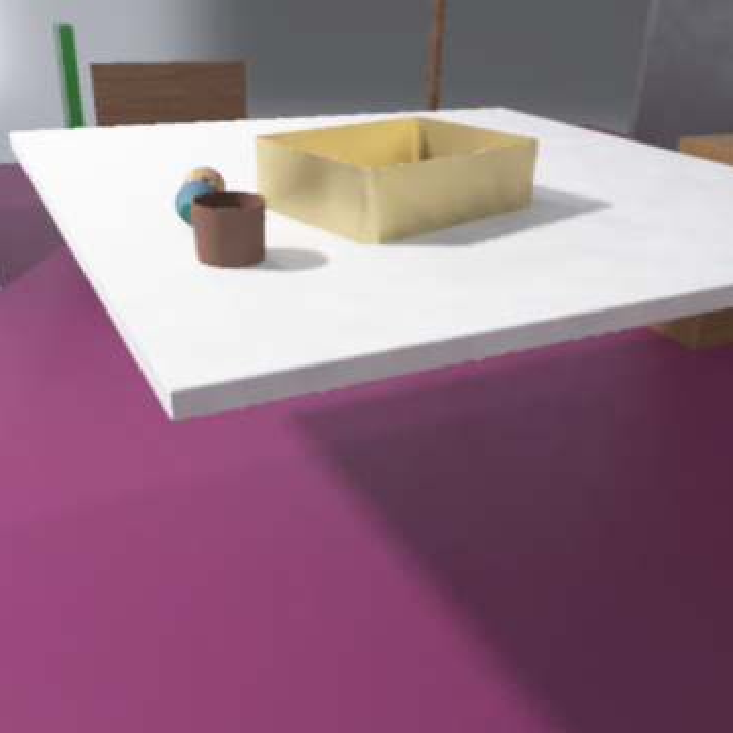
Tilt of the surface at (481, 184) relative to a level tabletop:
90°
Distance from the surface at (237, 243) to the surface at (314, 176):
0.188 meters
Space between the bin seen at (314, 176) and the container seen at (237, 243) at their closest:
0.112 meters
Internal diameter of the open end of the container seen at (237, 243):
0.078 meters
